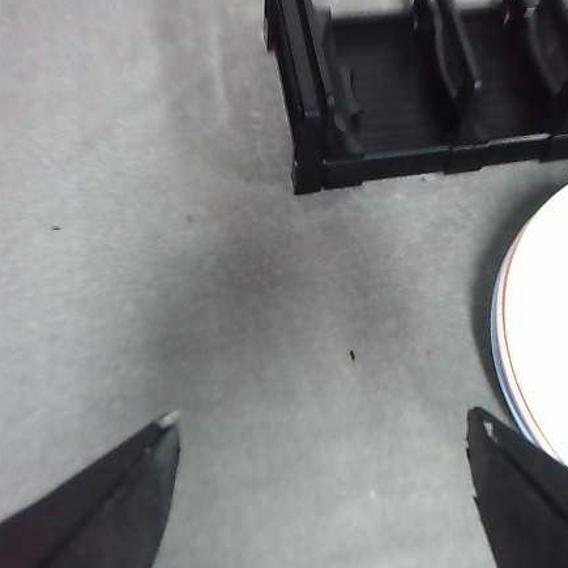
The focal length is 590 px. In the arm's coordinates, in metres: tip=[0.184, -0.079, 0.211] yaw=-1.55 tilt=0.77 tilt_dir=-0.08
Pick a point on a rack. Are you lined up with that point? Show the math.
Rack: pixel (432, 86)
Spot straight below the gripper: (291, 496)
Offset right in the image ~ 0.086 m
Offset up in the image ~ 0.247 m
Image right, in the arm's axes = (cos(yaw), sin(yaw)) = (cos(-1.55), sin(-1.55)) = (0.021, -1.000)
Image up, in the arm's axes = (-sin(yaw), cos(yaw)) = (1.000, 0.021)
Move = offset right * image right + offset up * image up = 0.086 * (0.021, -1.000) + 0.247 * (1.000, 0.021) = (0.249, -0.081) m
Goal = tip + move = (0.184, -0.079) + (0.249, -0.081) = (0.433, -0.160) m
Distance to move = sqrt(0.249**2 + (-0.081)**2) = 0.262 m
Lined up (within 0.02 m)? 0.262 >= 0.02, so no
